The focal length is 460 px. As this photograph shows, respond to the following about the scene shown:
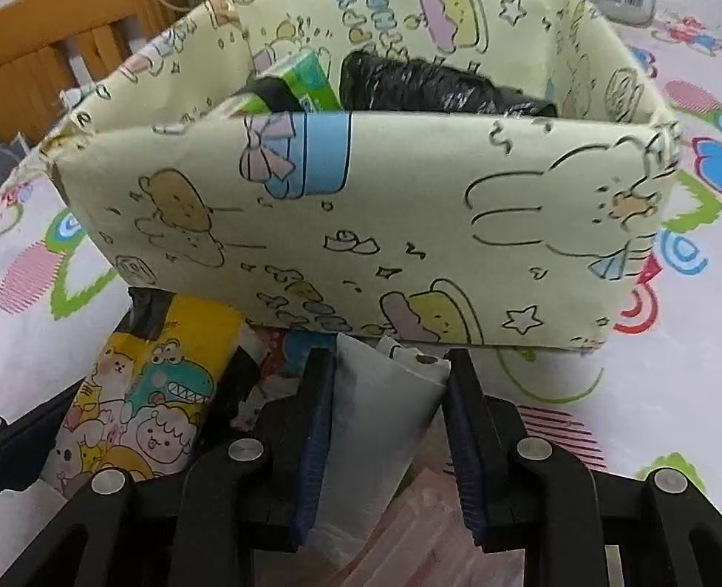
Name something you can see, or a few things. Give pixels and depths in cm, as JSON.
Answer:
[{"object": "white soft packet", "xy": [373, 429], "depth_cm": 11.2}, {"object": "green pack", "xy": [307, 82], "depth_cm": 21.1}, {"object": "box", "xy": [377, 215], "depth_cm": 11.4}, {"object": "black bag", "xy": [436, 86], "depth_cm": 16.3}]

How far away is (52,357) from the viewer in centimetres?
19.2

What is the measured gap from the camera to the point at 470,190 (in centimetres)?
10.2

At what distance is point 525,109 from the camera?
0.14m

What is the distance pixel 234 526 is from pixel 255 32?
0.24m

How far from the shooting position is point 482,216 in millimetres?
108

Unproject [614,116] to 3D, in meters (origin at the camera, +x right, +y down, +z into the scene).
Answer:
(0.076, -0.052, 0.114)

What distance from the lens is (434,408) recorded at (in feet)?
0.36

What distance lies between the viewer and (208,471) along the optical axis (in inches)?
2.89

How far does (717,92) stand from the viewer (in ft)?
0.86

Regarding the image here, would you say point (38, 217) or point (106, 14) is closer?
point (38, 217)

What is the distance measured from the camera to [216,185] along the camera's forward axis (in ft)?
0.36

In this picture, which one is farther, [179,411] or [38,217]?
[38,217]

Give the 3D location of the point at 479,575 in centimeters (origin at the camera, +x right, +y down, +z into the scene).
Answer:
(3.5, 8.8, 11.8)

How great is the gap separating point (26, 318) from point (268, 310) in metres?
0.17

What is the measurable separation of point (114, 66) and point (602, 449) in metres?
0.81

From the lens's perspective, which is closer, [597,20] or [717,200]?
[597,20]

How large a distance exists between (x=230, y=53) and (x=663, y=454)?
10.79 inches
